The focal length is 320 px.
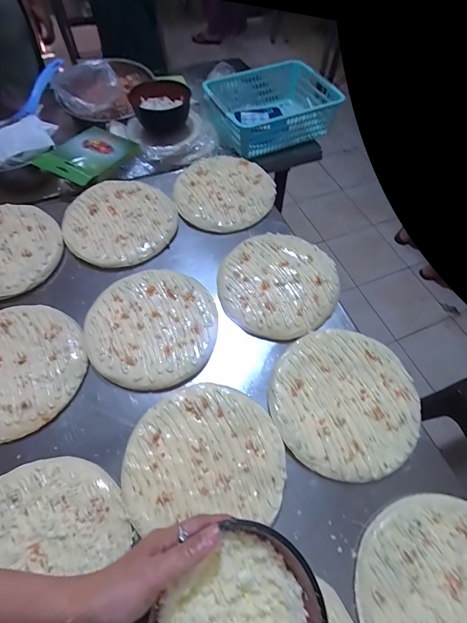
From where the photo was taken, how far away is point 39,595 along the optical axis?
23.4 centimetres

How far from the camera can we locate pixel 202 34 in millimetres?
2042

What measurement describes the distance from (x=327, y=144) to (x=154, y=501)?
6.868 feet

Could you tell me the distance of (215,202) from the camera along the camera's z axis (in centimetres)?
61.9

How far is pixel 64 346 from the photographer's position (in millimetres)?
480

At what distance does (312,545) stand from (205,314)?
0.33m

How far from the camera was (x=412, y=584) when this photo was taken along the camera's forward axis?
347 millimetres

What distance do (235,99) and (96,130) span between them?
38.3 centimetres

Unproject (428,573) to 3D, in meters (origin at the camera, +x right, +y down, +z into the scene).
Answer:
(0.212, 0.285, 0.350)

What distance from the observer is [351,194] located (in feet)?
5.91

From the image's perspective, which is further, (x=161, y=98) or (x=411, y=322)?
(x=411, y=322)

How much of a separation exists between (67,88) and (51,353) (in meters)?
0.67

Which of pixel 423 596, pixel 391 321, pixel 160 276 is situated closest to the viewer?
pixel 423 596

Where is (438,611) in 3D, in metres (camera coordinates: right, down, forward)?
(0.213, 0.312, 0.334)

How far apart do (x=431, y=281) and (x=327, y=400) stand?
4.319ft

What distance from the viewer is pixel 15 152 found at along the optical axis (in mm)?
645

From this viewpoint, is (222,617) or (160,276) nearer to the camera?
(222,617)

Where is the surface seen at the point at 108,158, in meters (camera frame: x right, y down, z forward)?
(-0.275, -0.336, 0.706)

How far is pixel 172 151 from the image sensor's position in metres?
0.76

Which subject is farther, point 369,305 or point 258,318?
point 369,305

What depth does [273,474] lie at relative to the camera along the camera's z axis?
1.300 ft

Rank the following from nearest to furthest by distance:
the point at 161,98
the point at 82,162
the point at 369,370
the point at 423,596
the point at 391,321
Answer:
the point at 423,596 < the point at 369,370 < the point at 82,162 < the point at 161,98 < the point at 391,321

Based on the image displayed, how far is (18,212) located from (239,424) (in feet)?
1.82
